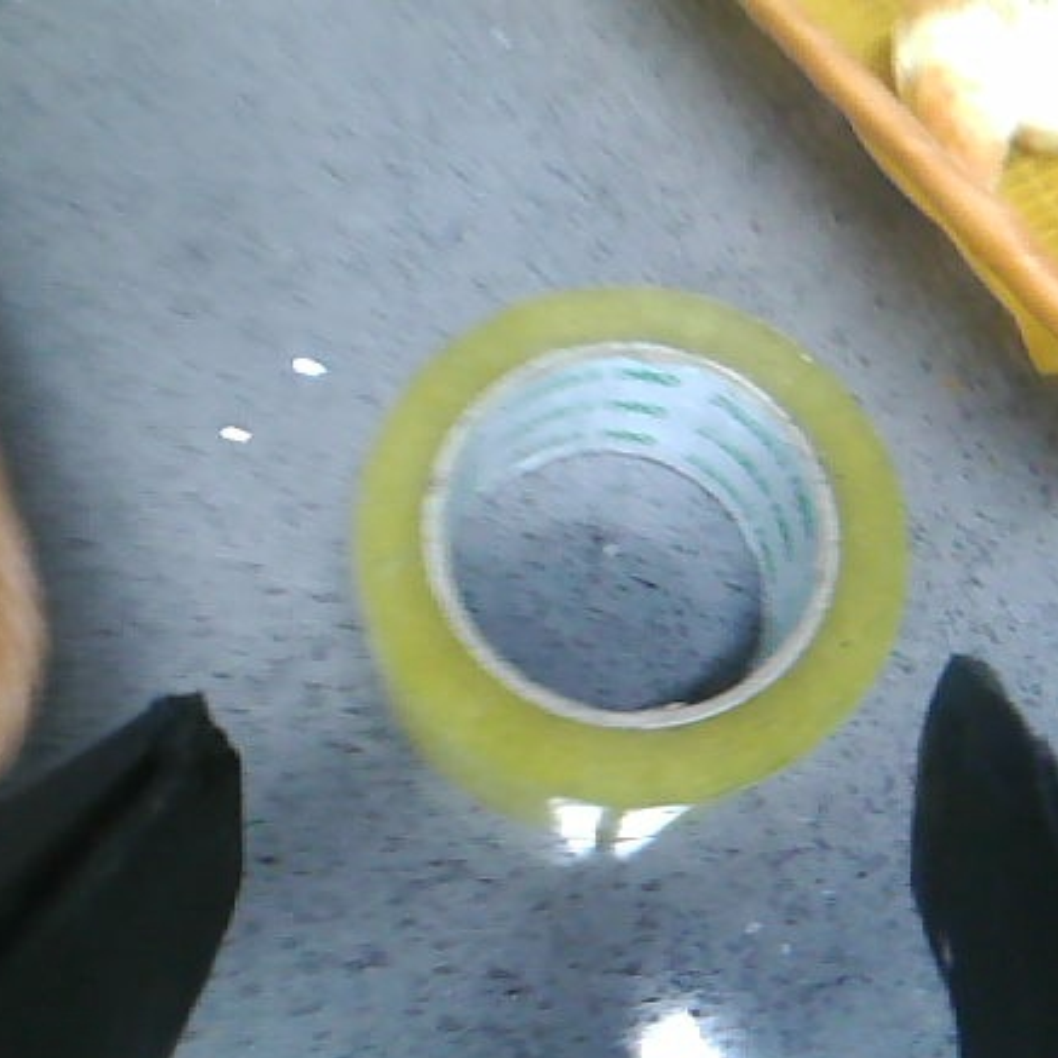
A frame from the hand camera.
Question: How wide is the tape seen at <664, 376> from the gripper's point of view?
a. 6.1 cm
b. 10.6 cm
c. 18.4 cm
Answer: b

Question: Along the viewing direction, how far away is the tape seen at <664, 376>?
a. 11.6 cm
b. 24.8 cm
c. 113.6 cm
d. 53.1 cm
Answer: b

